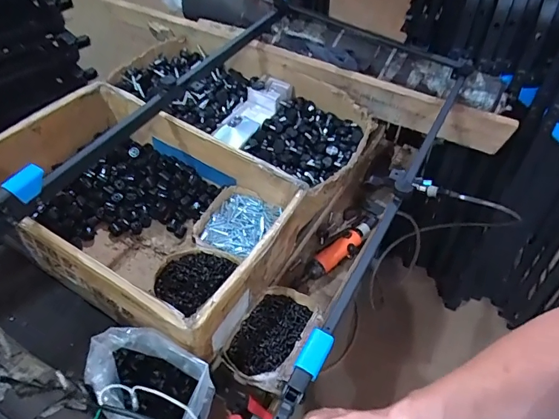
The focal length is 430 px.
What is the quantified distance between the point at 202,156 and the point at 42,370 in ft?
1.62

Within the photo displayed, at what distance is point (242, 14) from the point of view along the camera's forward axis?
121.9 centimetres

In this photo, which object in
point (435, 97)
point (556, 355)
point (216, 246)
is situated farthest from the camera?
point (435, 97)

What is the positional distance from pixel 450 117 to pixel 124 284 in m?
0.79

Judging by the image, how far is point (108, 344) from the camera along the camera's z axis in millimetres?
576

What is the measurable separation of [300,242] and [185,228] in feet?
0.81

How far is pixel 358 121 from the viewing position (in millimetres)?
1061

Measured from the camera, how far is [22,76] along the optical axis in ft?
4.96

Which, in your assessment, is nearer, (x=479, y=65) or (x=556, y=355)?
(x=556, y=355)

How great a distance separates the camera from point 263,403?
71.0 cm

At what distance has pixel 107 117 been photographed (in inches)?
38.66

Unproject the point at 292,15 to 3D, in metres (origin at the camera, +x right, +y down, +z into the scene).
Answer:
(0.034, -0.530, 1.176)

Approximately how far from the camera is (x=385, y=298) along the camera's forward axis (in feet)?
5.08

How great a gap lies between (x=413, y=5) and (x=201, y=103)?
27.05 inches

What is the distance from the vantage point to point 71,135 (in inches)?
36.29

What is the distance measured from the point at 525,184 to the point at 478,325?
70.1cm

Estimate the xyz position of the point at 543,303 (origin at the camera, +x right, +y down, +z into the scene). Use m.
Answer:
(0.835, 0.299, 1.384)

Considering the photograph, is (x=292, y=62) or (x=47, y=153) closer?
(x=47, y=153)

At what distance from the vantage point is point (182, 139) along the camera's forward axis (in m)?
0.89

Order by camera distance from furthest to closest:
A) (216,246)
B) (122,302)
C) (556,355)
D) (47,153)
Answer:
(47,153)
(216,246)
(122,302)
(556,355)

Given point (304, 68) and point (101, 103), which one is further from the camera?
point (304, 68)

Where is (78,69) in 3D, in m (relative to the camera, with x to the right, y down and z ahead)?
(-0.767, -0.534, 1.624)

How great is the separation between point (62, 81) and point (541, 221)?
1665 mm
